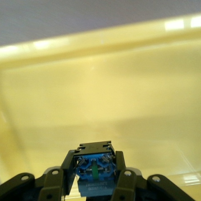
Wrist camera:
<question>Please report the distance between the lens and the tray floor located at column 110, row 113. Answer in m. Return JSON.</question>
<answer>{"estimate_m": 0.214}</answer>
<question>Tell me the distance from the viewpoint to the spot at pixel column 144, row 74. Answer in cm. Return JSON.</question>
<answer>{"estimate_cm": 19.6}</answer>
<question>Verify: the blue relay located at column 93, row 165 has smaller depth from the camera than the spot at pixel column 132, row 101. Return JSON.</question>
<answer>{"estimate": true}</answer>
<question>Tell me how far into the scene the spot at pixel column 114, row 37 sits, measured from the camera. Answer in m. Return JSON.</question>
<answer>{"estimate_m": 0.165}</answer>
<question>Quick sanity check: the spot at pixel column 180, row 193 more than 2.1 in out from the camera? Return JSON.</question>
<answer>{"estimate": true}</answer>
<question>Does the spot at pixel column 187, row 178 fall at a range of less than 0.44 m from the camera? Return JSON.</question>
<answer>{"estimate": true}</answer>
